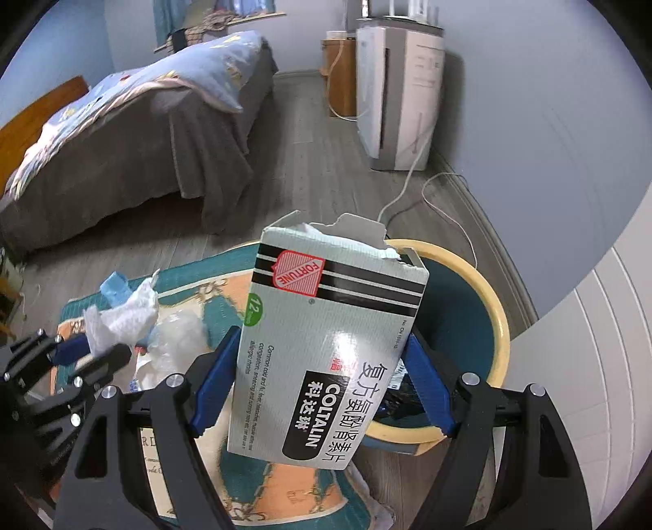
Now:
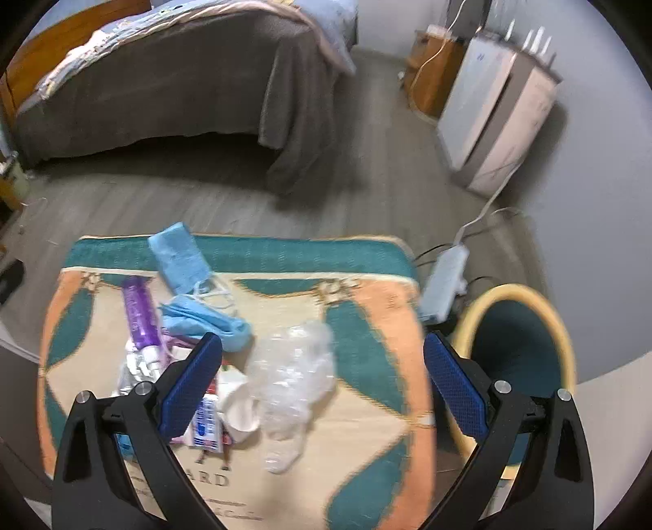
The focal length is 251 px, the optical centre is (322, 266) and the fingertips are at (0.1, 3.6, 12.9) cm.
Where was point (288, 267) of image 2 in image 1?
[181, 283]
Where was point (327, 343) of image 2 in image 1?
[201, 329]
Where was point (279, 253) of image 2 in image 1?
[175, 275]
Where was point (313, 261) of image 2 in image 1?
[195, 275]
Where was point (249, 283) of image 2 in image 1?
[160, 301]
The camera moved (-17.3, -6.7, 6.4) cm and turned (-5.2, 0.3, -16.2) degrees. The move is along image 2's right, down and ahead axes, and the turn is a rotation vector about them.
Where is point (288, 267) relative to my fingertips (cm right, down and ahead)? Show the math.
Match in image 1: (181, 283)
Lens distortion: too large to triangulate
Depth ~ 27.0 cm
Right of the camera = (x - centre x) * depth / focal length = (288 - 322) * 27.0 / 251 = -3.7 cm
Down from the camera = (y - centre y) * depth / focal length = (267 - 266) * 27.0 / 251 = 0.1 cm
From the fingertips = (right, down, depth) - fingertips = (-3.7, 0.1, 27.0) - (0.1, 3.6, 12.9) = (-3.8, -3.5, 14.1) cm
Between the fingers? no
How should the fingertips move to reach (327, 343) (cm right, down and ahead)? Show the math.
Match in image 1: (201, 329)
Lens distortion: too large to triangulate
Depth ~ 20.0 cm
Right of the camera ~ 0.4 cm
Down from the camera ~ 6.3 cm
From the fingertips = (right, down, depth) - fingertips = (0.4, 6.3, 20.0) - (0.1, 3.6, 12.9) = (0.3, 2.7, 7.1) cm
Between the fingers? no
